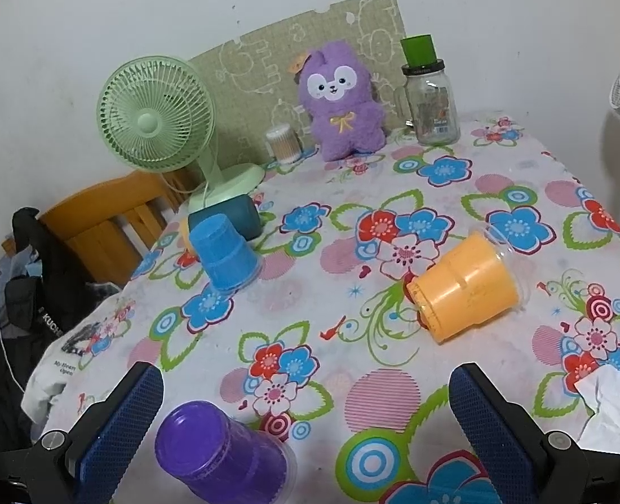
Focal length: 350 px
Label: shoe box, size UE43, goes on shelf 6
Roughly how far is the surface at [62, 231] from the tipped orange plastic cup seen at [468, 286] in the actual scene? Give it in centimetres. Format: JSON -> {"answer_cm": 114.1}
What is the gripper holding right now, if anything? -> Nothing, it's empty
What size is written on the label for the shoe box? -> UE43
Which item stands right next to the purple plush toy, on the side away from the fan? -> A clear glass jar with a handle and a green top is next to the plush toy.
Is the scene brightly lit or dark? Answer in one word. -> Bright
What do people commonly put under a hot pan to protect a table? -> A trivet
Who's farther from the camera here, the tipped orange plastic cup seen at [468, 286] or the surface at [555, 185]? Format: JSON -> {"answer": "surface at [555, 185]"}
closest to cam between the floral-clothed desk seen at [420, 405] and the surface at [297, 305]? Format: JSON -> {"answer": "floral-clothed desk seen at [420, 405]"}
